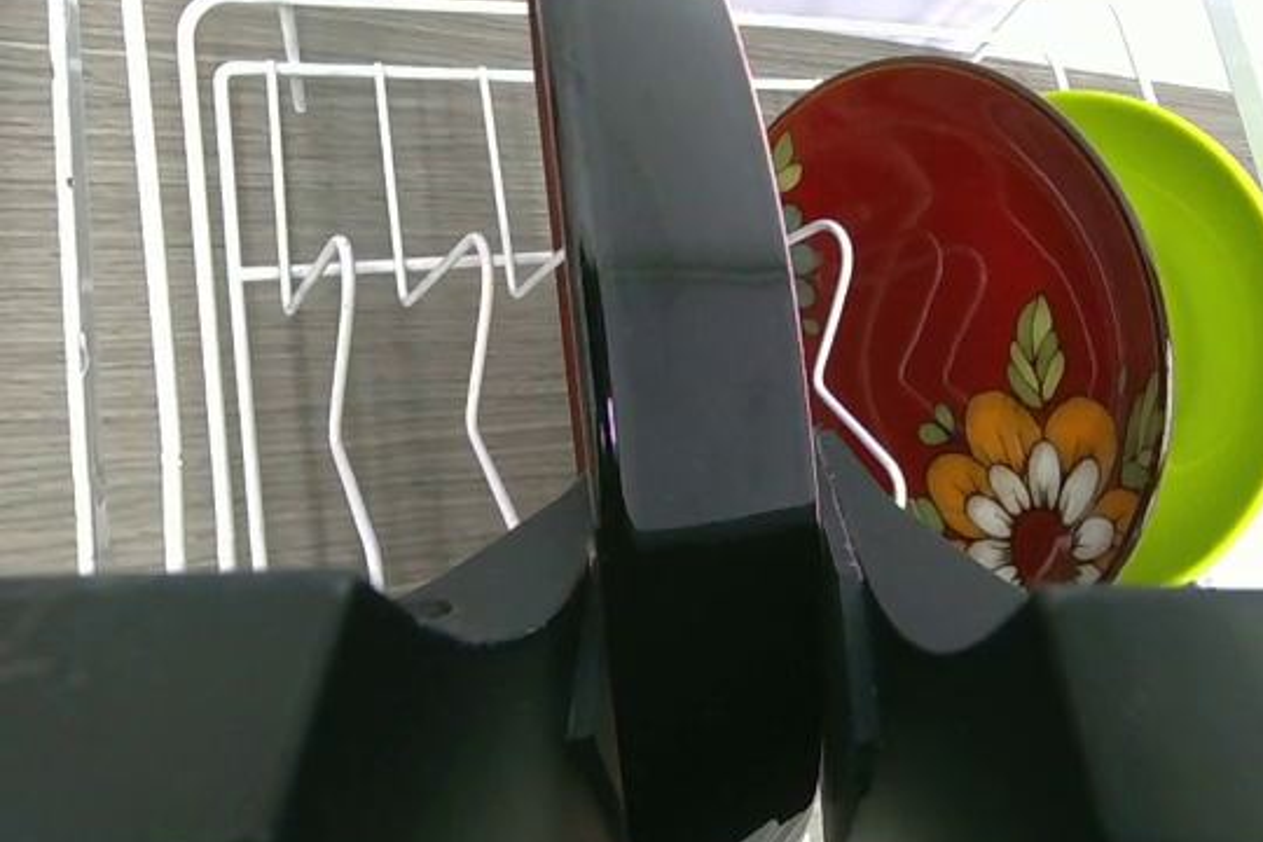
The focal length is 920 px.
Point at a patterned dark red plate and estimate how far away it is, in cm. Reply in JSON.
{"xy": [999, 347], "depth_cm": 20.0}
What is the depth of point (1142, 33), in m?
0.394
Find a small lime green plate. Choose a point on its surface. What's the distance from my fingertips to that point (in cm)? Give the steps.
Where the fingertips would meet: at (734, 451), depth ≈ 14.9 cm
Small lime green plate: at (1233, 305), depth ≈ 22.8 cm
Forward = object depth - fingertip depth = 22.8 - 14.9 = 7.9 cm
Right of the fingertips ≈ 12.4 cm
Down from the fingertips ≈ -2.7 cm
Distance = √(forward² + right² + down²) = √(7.9² + 12.4² + (-2.7)²) = 14.9 cm
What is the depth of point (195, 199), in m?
0.258
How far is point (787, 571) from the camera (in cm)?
9.2
